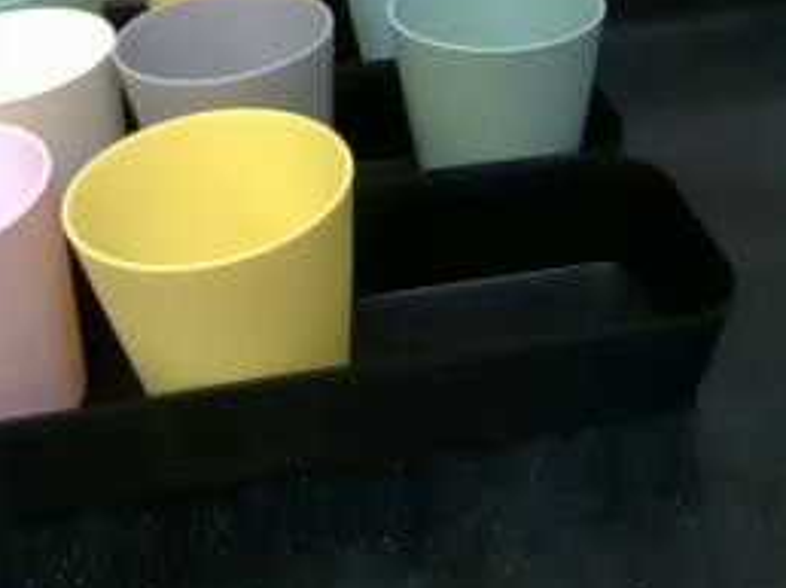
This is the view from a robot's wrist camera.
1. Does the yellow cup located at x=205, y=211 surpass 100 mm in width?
Nope.
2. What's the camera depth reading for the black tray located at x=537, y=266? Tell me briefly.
351 mm.
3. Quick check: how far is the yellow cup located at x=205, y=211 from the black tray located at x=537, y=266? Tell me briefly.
Straight line: 124 mm.
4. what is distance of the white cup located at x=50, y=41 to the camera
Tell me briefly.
355 mm or so.
